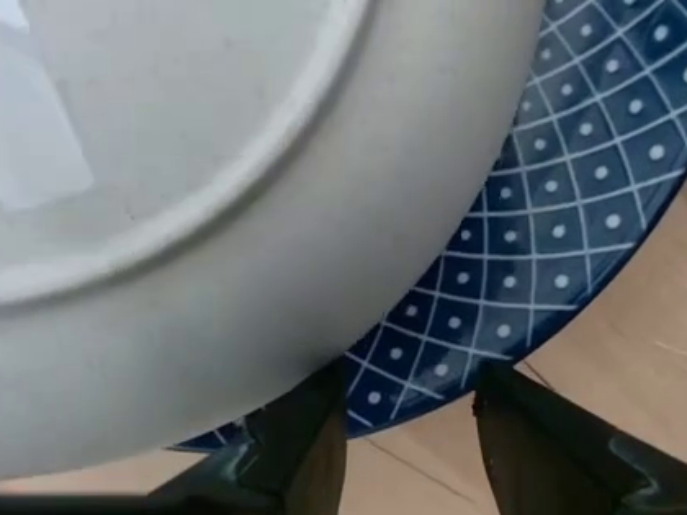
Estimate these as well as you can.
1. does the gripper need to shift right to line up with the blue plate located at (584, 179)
Yes.
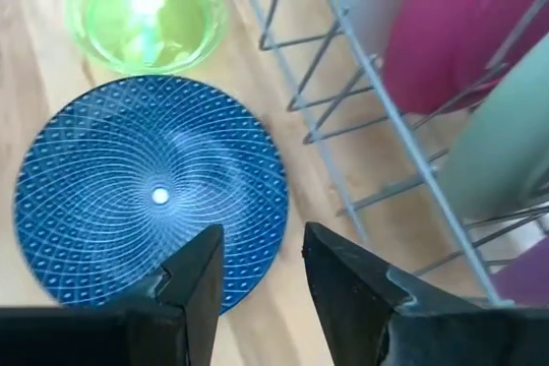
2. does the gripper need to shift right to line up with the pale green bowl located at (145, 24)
No.
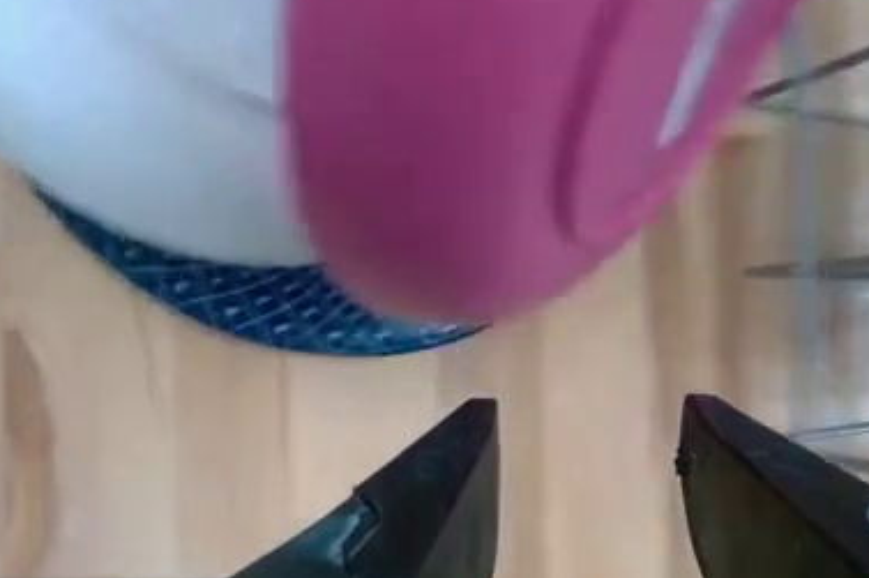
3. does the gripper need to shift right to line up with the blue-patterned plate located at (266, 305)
No.
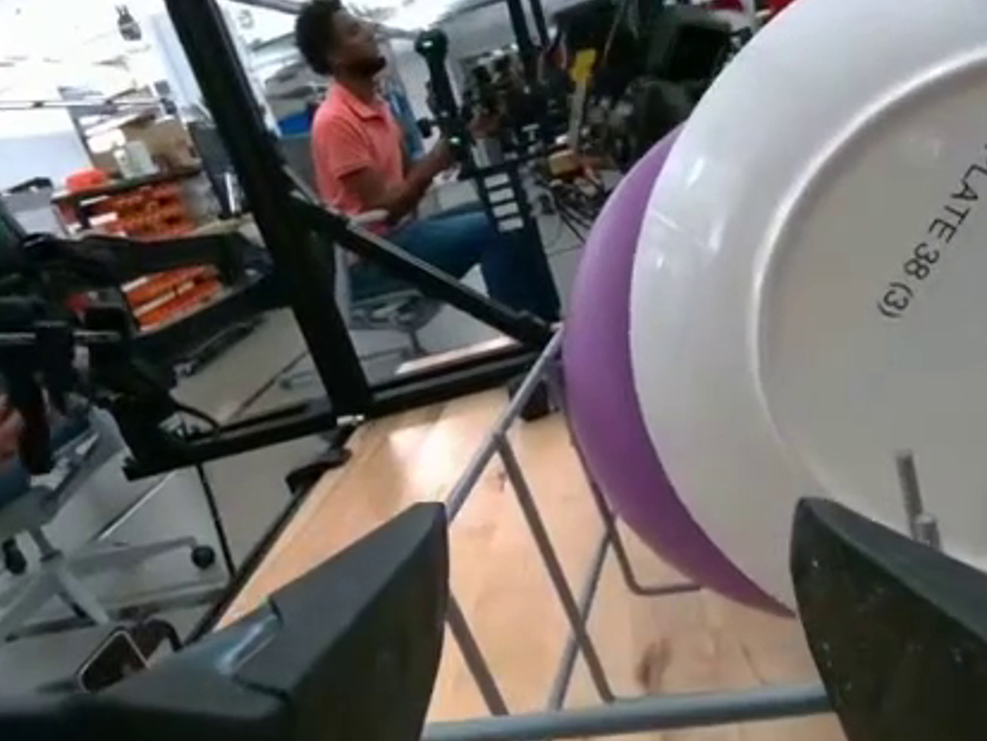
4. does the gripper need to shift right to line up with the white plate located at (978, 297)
Yes.
